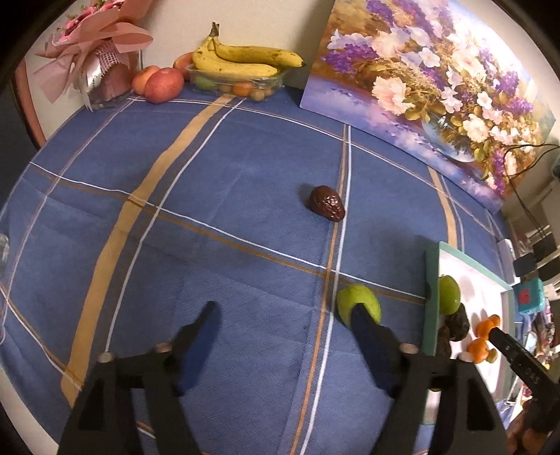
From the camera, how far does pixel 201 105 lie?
0.29 metres

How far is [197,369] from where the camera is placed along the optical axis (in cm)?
7.2

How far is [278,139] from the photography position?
27.5 centimetres

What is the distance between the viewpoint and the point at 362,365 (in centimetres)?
17.4

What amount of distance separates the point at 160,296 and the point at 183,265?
3.6cm

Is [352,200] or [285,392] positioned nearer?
[285,392]

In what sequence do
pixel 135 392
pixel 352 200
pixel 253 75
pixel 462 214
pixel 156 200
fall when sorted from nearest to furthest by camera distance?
1. pixel 135 392
2. pixel 156 200
3. pixel 352 200
4. pixel 253 75
5. pixel 462 214

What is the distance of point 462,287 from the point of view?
238mm

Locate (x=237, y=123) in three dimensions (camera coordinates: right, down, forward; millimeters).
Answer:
(-69, -183, 276)

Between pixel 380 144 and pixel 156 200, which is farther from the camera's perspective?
pixel 380 144

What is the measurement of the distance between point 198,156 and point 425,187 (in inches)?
14.33

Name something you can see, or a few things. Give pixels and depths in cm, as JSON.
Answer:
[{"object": "worktop", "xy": [210, 196], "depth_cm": 21.6}, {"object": "small green fruit", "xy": [357, 293], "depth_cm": 17.2}, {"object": "dark wrinkled fruit", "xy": [327, 203], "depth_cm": 21.5}]

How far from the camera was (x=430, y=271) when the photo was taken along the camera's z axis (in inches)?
8.78

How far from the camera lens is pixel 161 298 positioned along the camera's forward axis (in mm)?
164

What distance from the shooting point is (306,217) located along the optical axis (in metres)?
0.23

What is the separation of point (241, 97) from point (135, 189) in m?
0.26

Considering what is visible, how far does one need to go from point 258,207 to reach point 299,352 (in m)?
0.15

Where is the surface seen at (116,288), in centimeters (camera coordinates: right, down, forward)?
(-15.8, 4.0, 15.6)
